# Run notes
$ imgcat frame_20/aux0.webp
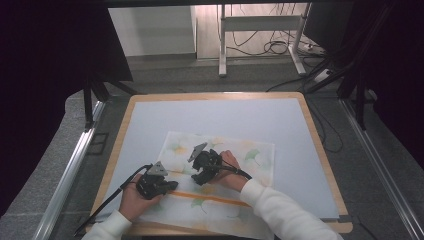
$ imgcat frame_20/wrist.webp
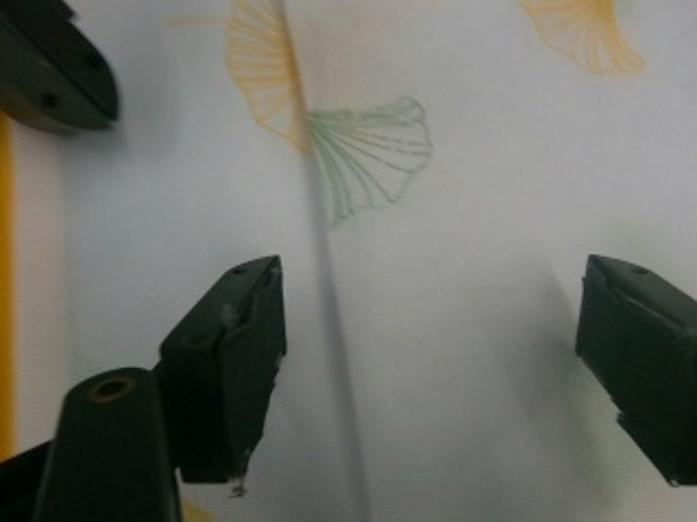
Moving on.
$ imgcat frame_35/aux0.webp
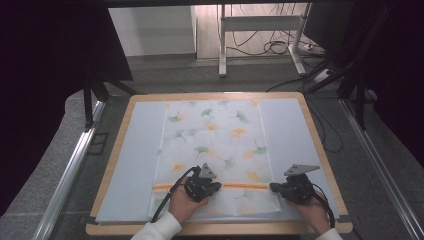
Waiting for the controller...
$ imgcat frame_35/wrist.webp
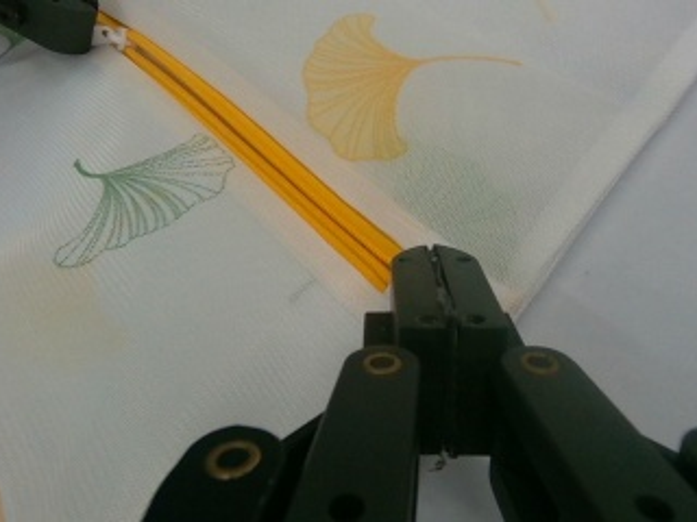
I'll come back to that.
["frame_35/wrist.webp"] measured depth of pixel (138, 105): 17.0cm
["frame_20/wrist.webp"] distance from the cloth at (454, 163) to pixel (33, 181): 9.9cm
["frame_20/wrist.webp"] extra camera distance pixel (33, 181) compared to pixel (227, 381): 4.9cm
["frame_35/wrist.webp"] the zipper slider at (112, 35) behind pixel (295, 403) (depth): 8.8cm
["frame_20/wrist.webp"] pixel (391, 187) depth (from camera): 11.7cm
